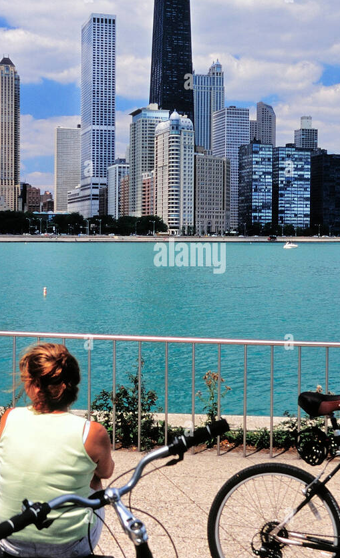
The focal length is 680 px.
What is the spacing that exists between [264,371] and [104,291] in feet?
124

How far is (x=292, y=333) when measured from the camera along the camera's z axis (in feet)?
130

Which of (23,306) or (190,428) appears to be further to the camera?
(23,306)

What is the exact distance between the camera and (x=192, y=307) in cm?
5448

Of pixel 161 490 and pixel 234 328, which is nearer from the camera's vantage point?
pixel 161 490

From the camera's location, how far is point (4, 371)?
28996 millimetres

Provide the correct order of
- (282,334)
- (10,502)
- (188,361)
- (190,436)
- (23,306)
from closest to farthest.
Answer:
(190,436) < (10,502) < (188,361) < (282,334) < (23,306)

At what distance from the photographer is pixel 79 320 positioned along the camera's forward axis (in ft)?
145

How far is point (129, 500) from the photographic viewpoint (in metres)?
5.24

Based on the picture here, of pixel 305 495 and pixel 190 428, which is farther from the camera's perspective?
pixel 190 428

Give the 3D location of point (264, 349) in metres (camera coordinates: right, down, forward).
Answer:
(5.10, 3.83, 36.48)

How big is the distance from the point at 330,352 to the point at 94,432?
36.5 metres

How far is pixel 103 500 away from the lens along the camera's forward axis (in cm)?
211

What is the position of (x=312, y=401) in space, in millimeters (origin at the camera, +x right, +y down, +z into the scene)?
(787, 676, 3699)

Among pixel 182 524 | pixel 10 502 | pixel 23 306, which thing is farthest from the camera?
pixel 23 306

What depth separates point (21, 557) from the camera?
3.07 m

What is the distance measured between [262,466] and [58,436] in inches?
49.6

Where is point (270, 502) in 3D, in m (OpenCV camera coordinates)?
(0.56, 1.24, 3.73)

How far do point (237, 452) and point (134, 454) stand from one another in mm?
1110

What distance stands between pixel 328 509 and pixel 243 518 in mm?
473

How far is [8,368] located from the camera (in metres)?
29.7

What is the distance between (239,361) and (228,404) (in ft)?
29.9

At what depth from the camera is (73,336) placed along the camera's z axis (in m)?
7.06
